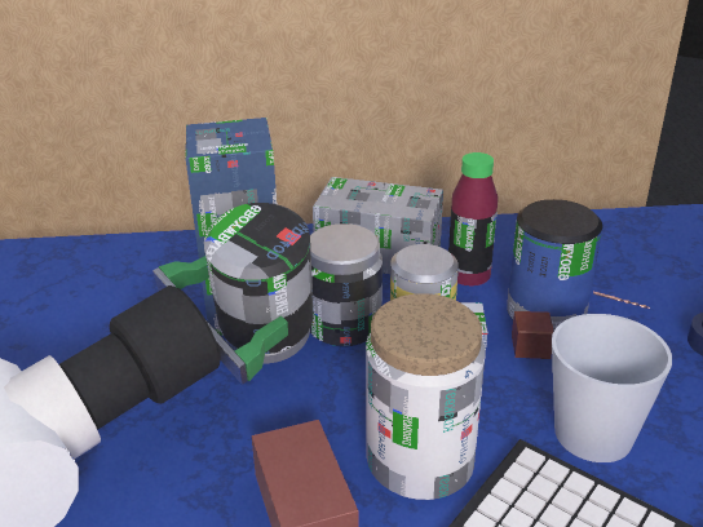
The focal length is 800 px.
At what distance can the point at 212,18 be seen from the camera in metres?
0.978

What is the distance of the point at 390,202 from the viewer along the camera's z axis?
0.840 meters

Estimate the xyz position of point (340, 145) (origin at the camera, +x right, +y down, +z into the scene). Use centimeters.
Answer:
(-1.5, -16.2, 109.1)

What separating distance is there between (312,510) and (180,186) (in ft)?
2.158

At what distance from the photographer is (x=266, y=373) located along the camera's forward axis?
0.728 metres

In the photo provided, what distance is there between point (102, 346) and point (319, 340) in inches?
9.24

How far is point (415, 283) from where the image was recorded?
0.622 metres

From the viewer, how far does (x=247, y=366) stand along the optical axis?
23.33 inches

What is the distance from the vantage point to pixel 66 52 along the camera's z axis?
98.5cm

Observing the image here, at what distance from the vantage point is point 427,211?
2.701 ft

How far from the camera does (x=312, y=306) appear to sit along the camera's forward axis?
66.8 cm

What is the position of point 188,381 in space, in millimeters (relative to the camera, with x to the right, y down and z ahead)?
(-123, 89, 599)

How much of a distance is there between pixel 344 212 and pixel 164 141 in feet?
1.183

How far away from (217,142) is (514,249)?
0.954 ft

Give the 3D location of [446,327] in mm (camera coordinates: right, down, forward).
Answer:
(65, 44, 563)

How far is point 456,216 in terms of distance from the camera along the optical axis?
80.3 cm
